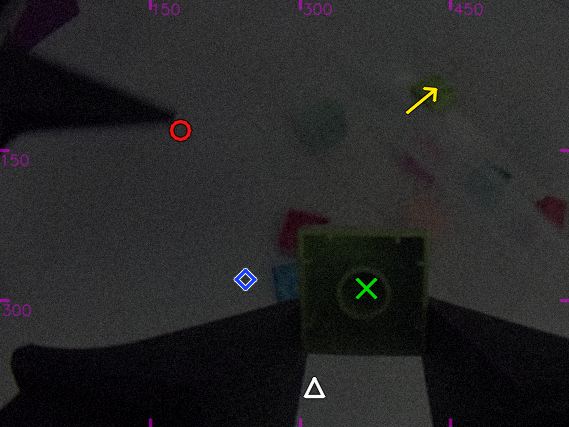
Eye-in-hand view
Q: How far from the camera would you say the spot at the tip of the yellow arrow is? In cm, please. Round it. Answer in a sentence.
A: The depth of the spot at the tip of the yellow arrow is 33 centimeters.
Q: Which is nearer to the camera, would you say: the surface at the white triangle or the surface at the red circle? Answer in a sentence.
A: Comparing the surface at the white triangle and the surface at the red circle, the smaller distance from the camera belongs to the surface at the white triangle.
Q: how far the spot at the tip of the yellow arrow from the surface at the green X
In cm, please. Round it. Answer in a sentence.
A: Taking depth into account, the spot at the tip of the yellow arrow and the surface at the green X are 29 centimeters apart.
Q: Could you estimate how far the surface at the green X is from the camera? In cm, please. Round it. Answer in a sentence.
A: The surface at the green X appears at a camera distance of 10 centimeters.
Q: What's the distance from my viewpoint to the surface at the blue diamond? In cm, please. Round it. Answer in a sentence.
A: In camera coordinates, the surface at the blue diamond has a depth of 31 centimeters.
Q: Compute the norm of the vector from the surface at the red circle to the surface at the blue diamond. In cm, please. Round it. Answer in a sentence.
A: The surface at the red circle and the surface at the blue diamond are 16 centimeters apart.
